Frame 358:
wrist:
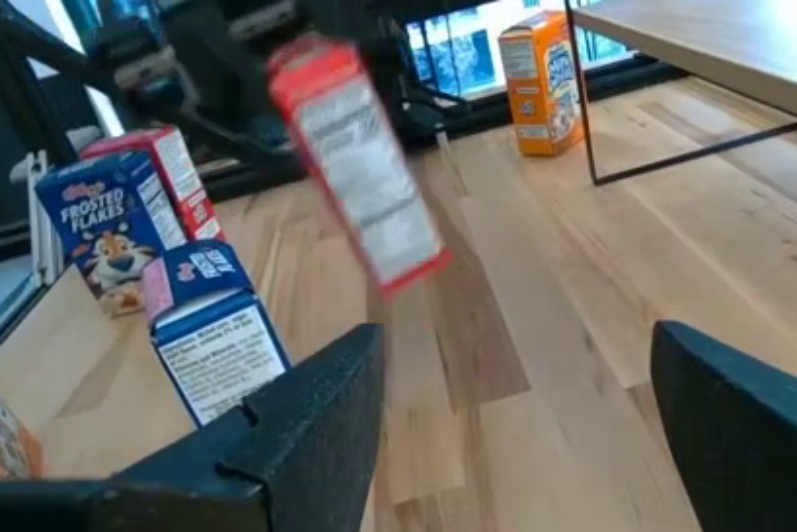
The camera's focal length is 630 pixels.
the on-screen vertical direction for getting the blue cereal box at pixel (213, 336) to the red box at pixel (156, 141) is up
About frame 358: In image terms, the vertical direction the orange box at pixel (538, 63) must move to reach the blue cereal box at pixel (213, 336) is down.
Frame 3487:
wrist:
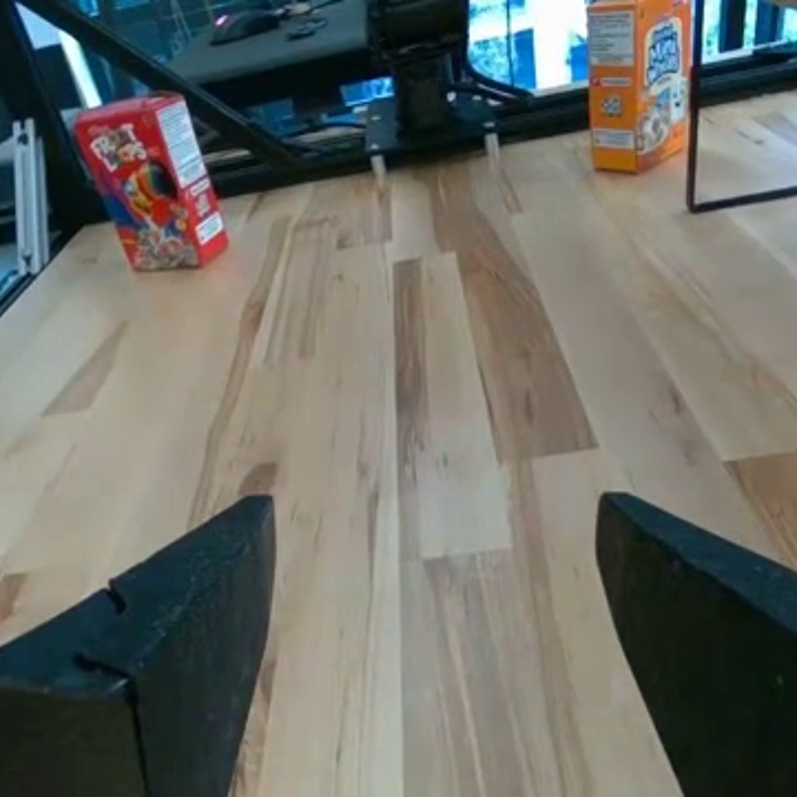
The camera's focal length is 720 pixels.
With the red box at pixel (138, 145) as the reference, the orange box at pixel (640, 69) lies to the right in the picture.
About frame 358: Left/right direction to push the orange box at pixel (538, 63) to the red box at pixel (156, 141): left.
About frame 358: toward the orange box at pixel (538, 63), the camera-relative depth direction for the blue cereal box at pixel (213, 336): farther
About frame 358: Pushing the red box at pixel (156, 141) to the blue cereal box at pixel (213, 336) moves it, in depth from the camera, closer
